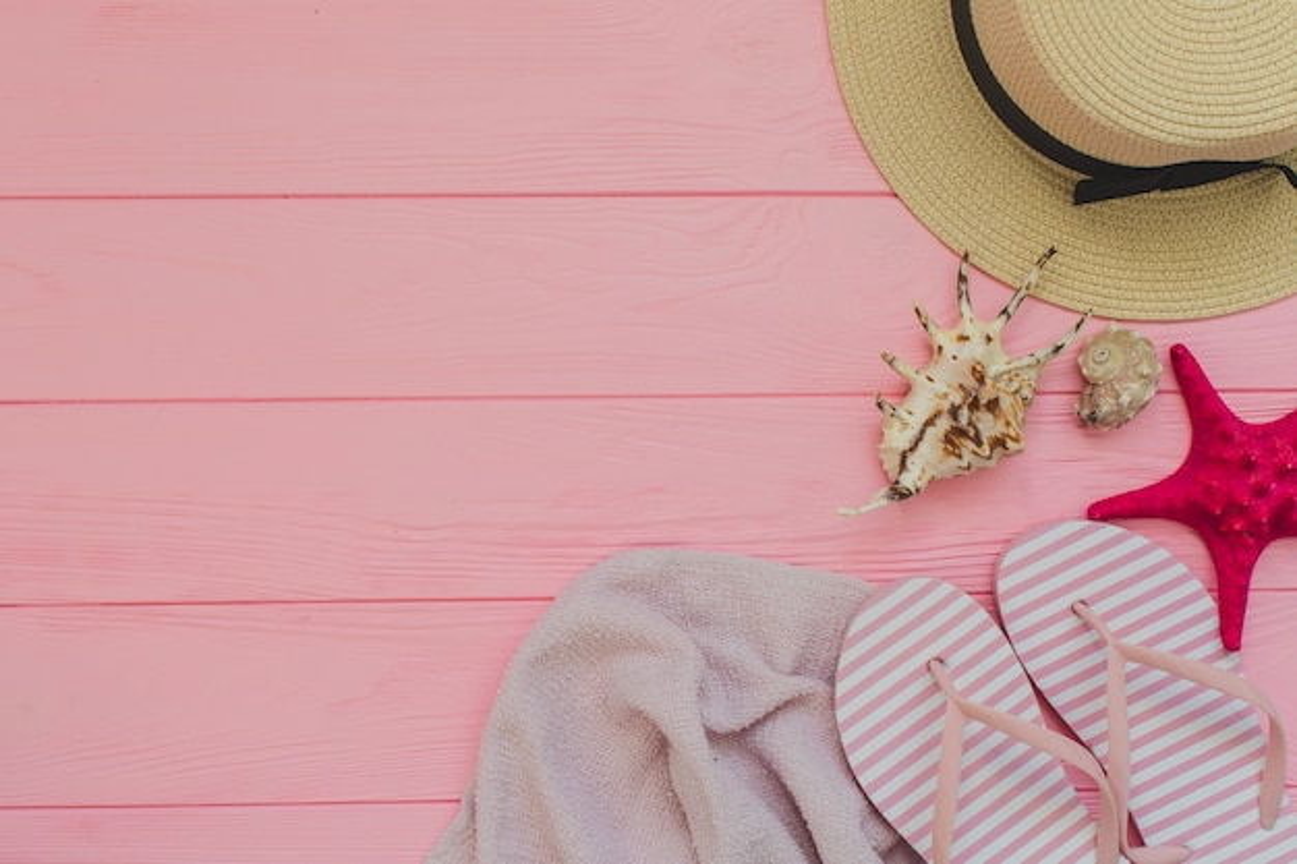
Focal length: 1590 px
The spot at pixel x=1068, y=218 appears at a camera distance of 77.1 cm.
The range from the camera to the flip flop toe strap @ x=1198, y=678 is 75.7 cm.
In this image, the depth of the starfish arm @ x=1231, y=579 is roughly 77.9 cm.
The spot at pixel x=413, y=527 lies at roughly 78.5 cm from the camera.
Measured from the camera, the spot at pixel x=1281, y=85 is 68.9 cm away.
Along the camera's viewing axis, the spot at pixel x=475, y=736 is 79.0 cm out.
